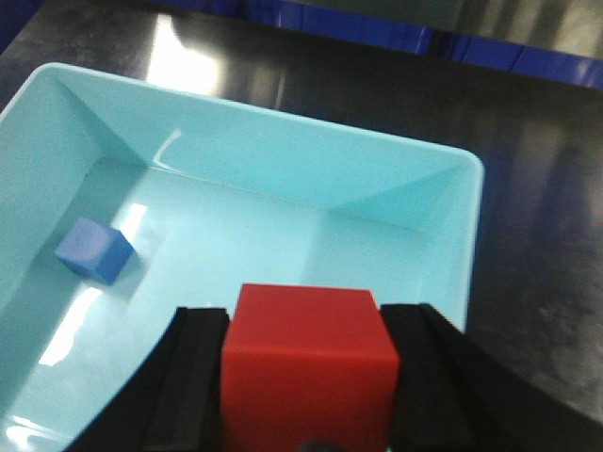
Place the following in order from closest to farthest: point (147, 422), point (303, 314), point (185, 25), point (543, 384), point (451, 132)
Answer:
point (147, 422), point (303, 314), point (543, 384), point (451, 132), point (185, 25)

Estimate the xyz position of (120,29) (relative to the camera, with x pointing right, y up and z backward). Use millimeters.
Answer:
(-202, 202, -523)

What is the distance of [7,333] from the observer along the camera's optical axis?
1.138 feet

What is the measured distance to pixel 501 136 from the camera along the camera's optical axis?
46.4cm

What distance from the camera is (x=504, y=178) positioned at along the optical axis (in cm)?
43.7

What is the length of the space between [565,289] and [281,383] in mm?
367

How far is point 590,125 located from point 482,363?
478 millimetres

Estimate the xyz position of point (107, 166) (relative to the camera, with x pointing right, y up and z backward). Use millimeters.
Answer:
(-176, 40, -426)

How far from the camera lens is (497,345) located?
0.360m

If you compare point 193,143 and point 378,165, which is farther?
point 193,143

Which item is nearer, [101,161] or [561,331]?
[561,331]

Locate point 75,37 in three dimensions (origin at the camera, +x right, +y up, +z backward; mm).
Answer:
(-247, 190, -514)

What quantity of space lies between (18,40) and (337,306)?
1.809 ft

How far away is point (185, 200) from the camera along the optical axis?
0.410 meters

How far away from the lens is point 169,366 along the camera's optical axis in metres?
0.091

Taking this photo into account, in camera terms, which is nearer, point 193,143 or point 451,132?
point 193,143

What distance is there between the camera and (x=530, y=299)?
0.378 metres

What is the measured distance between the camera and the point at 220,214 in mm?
404

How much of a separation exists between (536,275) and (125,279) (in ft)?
1.098

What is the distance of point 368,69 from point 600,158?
0.802ft

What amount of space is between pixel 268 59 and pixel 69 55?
212 millimetres

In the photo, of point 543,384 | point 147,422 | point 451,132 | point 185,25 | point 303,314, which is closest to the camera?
point 147,422

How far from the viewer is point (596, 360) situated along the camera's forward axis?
1.167 ft
